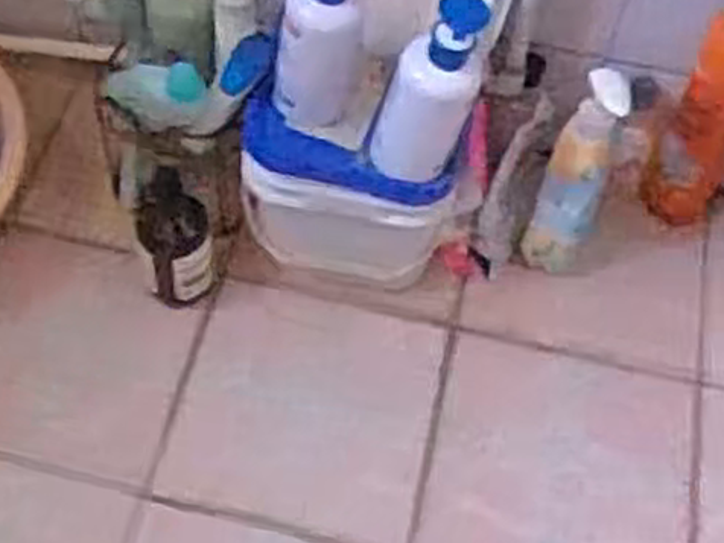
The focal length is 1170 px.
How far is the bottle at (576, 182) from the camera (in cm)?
116.0
